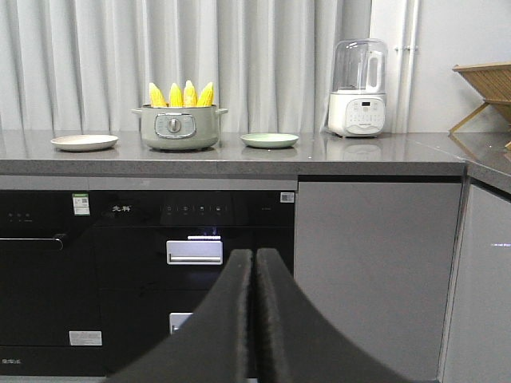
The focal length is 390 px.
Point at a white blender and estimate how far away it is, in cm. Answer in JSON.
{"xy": [358, 90], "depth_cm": 152.1}
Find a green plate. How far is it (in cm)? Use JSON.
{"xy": [271, 140], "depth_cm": 133.7}
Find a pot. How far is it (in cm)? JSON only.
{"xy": [179, 127], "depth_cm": 125.2}
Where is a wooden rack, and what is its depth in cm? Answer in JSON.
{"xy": [486, 95], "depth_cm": 157.4}
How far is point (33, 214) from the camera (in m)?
1.146
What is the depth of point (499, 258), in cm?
96.2
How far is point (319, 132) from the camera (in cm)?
172.9
